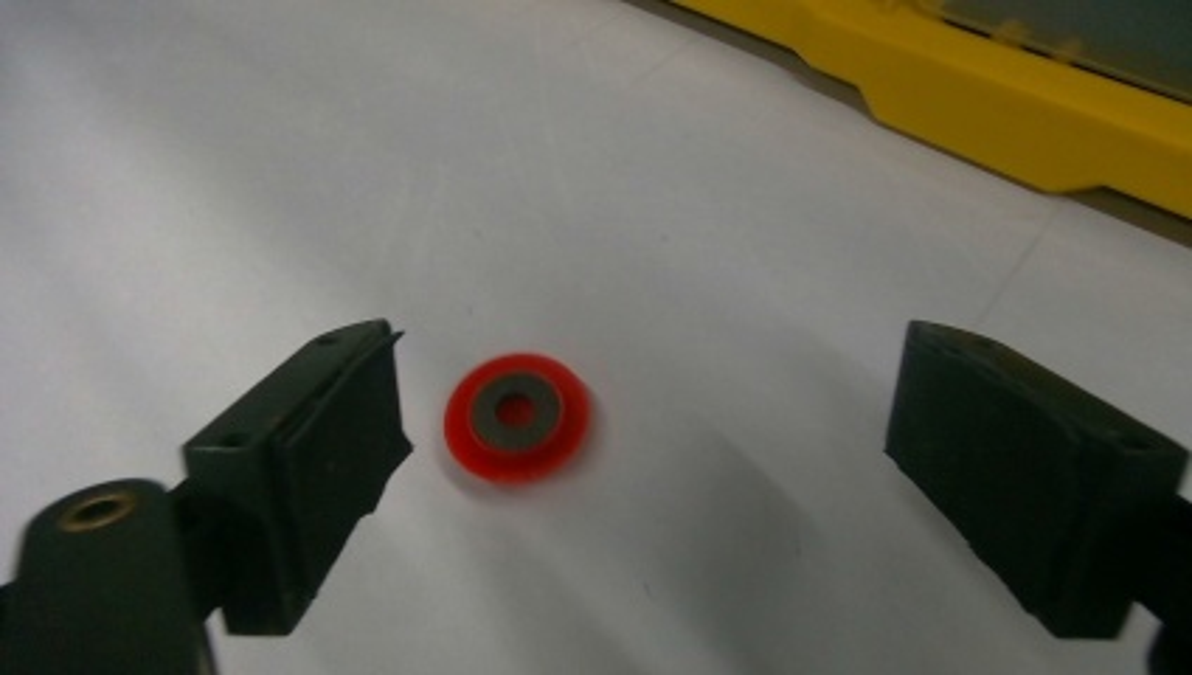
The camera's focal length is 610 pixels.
The small red wheel measures 1.1 inches across.
Measured from the camera, the small red wheel is 4.8 inches away.
